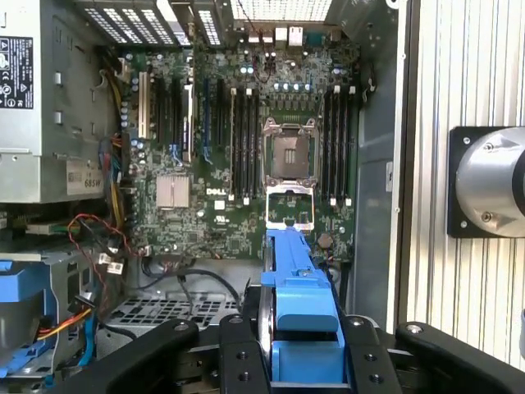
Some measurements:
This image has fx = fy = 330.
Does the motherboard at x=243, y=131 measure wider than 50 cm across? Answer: No
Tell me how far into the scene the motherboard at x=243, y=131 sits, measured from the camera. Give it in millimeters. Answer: Around 442 mm
